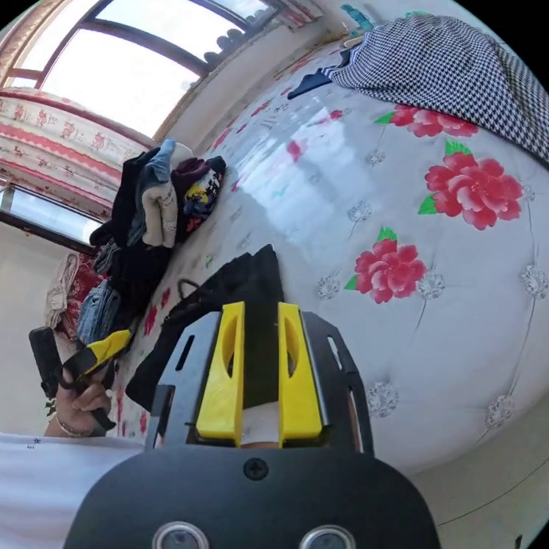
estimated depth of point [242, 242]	421 mm
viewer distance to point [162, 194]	511 mm
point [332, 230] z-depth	277 mm
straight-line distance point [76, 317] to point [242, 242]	1442 mm
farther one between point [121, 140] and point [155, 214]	Point [121, 140]
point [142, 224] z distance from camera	587 mm
